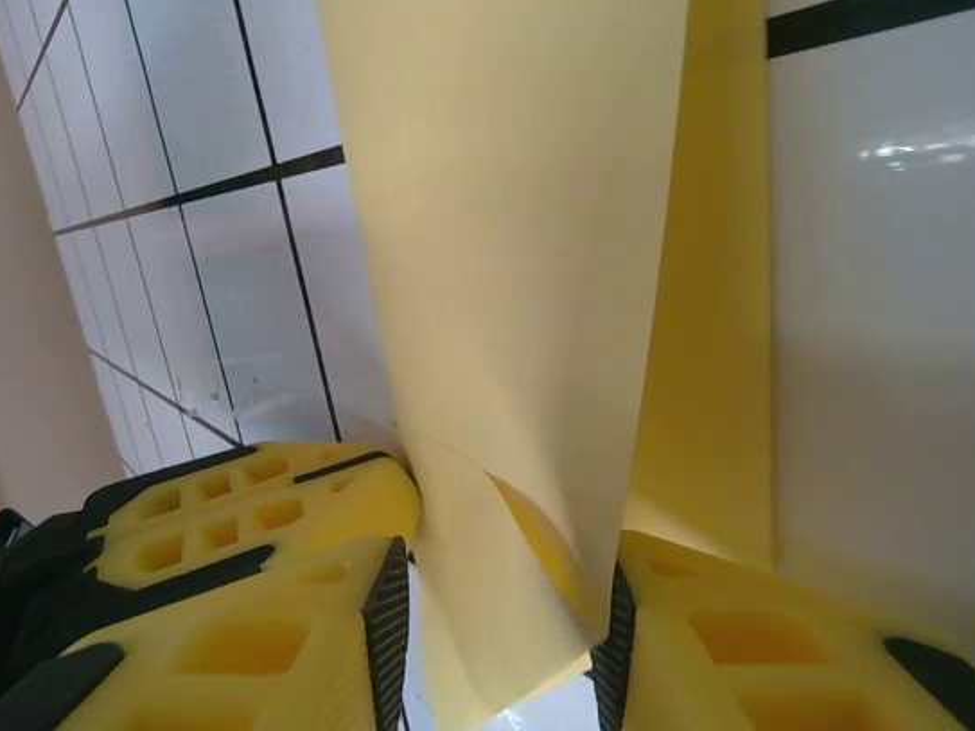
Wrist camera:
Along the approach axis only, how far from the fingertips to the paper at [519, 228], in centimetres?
That'd be 3.4cm.
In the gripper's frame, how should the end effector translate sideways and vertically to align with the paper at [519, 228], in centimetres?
Shift 0.4cm right and 3.5cm up.
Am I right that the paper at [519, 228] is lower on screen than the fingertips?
No.
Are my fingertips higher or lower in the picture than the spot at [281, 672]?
The fingertips are higher in the picture.
